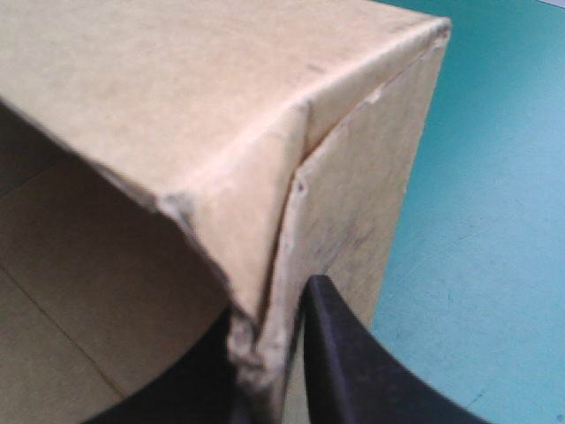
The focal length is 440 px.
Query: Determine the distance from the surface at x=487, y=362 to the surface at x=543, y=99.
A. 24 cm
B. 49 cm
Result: A.
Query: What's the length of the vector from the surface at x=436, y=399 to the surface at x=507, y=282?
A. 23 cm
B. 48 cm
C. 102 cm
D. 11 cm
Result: A.
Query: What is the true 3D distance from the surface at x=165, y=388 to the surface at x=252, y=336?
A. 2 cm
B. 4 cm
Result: A.
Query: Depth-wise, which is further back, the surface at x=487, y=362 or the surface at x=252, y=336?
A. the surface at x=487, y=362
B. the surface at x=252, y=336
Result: A.
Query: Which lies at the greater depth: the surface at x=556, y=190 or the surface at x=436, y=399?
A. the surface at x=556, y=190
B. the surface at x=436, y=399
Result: A.
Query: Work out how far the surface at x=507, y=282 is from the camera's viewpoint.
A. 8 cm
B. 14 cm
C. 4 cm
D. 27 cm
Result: D.
